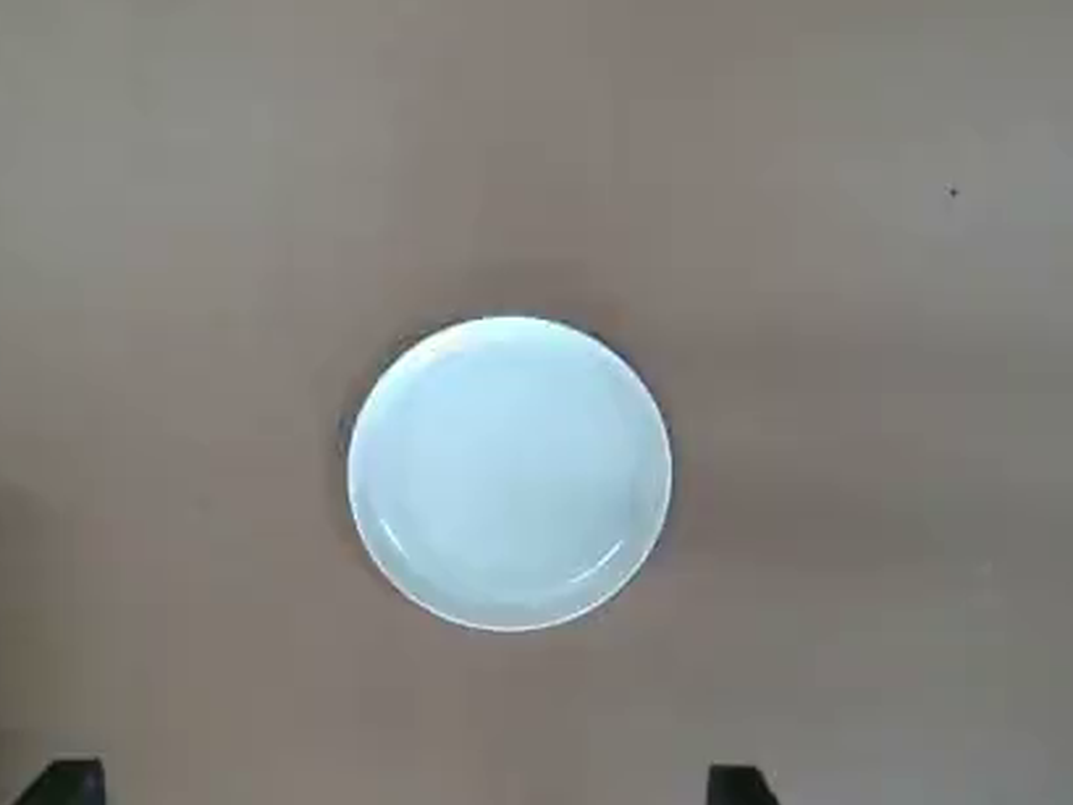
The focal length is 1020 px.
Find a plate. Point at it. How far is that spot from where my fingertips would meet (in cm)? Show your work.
Where the fingertips would meet: at (412, 780), depth ≈ 15.6 cm
Plate: at (510, 447), depth ≈ 58.8 cm
Ahead = object depth − fingertip depth = 58.8 − 15.6 = 43.2 cm
Right of the fingertips ≈ 3.4 cm
Down from the fingertips ≈ -5.2 cm
Total distance = √(ahead² + right² + down²) = √(43.2² + 3.4² + (-5.2)²) = 43.6 cm
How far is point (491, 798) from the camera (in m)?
0.645
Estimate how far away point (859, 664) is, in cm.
62.6
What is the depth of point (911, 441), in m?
0.597
